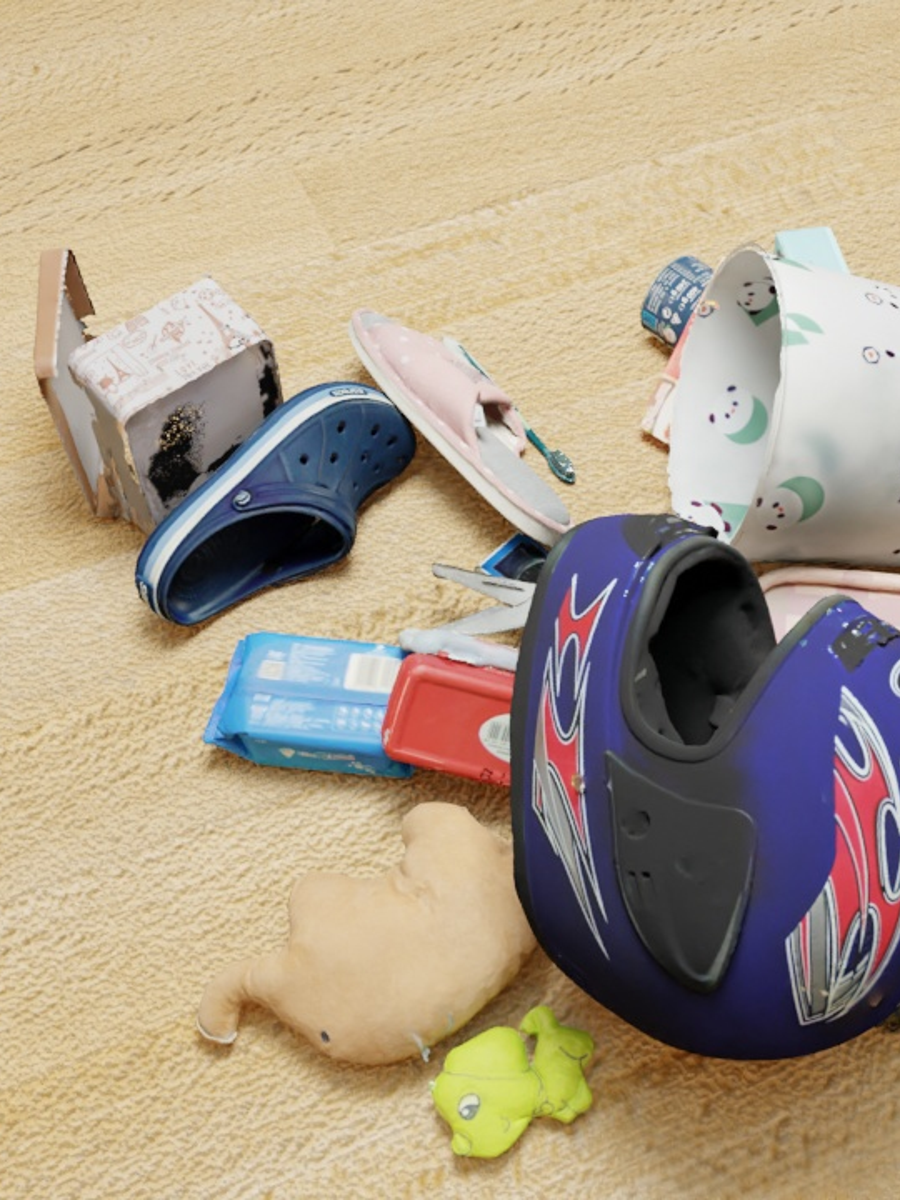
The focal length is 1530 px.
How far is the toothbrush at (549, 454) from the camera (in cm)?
126.3
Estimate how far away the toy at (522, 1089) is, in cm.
94.0
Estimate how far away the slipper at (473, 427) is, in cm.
120.3
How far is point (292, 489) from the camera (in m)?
1.093
